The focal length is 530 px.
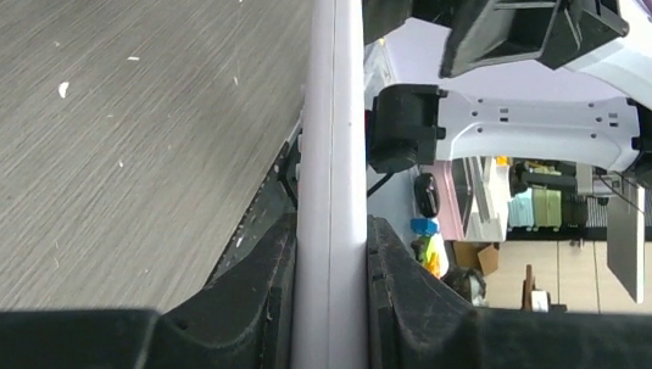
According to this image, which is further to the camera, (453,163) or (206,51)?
(453,163)

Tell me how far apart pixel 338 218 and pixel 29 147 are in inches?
9.89

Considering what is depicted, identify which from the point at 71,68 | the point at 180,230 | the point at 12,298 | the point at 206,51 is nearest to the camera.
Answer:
the point at 12,298

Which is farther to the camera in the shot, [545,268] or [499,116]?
[545,268]

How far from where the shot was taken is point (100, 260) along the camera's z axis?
1.128 ft

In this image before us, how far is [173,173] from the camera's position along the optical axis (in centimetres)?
40.7

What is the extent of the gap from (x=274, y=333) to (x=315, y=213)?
52 mm

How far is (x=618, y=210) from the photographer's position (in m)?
1.077

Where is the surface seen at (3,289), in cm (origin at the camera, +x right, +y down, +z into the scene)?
(-17.3, 5.6, 28.7)

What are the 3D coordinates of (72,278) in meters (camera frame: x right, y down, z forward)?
(-0.154, 0.057, 0.325)

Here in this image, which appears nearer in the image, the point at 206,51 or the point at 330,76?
the point at 330,76

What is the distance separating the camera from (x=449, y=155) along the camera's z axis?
548 mm

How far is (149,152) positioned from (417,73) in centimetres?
59.7

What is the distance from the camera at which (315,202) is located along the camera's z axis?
0.123 meters

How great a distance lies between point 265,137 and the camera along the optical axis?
529 mm

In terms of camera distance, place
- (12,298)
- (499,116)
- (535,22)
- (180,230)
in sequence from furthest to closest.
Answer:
(499,116), (180,230), (12,298), (535,22)

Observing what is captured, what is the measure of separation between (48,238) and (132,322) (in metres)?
0.315

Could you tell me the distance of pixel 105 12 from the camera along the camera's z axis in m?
0.351

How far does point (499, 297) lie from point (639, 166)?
3971mm

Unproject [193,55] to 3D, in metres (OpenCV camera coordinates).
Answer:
(-0.110, -0.107, 0.432)

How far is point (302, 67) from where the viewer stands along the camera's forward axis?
0.607 meters

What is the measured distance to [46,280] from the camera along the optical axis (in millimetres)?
310

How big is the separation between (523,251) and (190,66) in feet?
14.043
